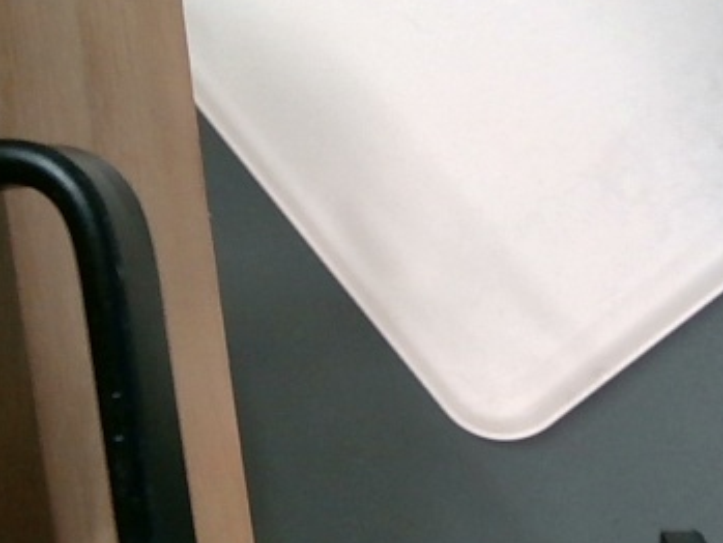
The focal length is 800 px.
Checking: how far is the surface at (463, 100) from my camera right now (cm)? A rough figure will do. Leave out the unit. 37
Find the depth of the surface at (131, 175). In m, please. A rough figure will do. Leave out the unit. 0.21
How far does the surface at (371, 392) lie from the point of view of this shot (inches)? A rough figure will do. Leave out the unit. 16
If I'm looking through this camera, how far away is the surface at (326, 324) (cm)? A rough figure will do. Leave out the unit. 40
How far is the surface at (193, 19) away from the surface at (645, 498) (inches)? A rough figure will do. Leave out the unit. 13
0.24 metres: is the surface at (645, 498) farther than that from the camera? Yes.
